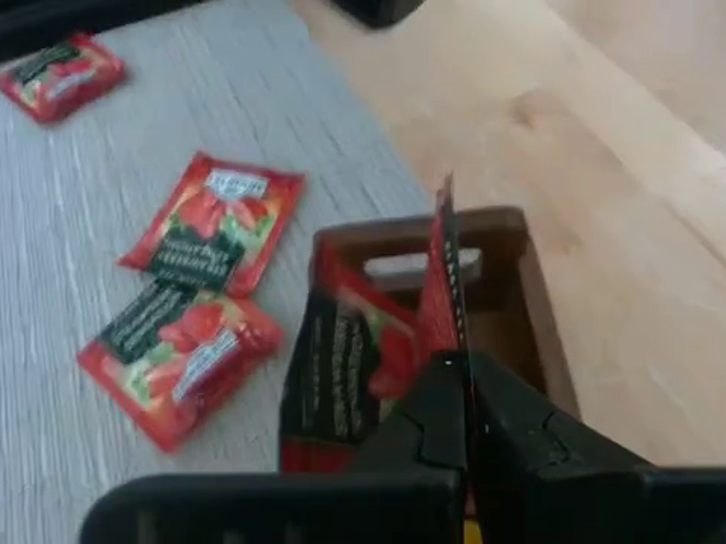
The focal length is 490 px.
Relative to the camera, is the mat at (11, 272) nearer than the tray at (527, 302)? No.
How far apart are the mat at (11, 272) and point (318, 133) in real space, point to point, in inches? 6.6
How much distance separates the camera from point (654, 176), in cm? 22.9
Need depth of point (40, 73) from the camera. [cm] 33.1
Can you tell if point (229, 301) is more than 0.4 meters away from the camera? No.
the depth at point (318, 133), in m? 0.277
